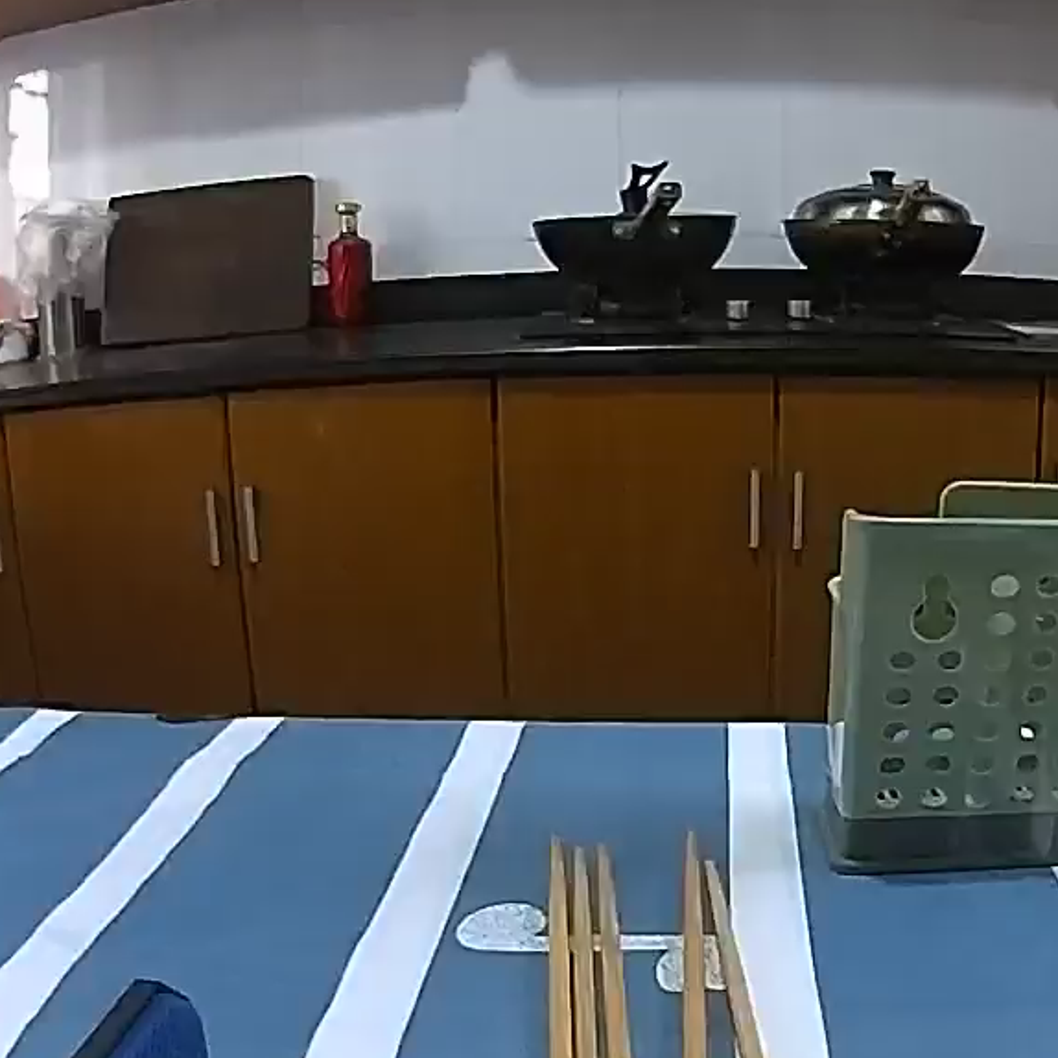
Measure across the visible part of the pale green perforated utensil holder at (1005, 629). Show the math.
Actual size: about 15.4 cm
Opposite edges: (1007, 864), (1010, 483)
Size in the image = sqrt((1010 - 1007)^2 + (864 - 483)^2) = 381 px
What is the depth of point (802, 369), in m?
1.480
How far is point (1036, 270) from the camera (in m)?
1.977
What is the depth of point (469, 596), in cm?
155.4
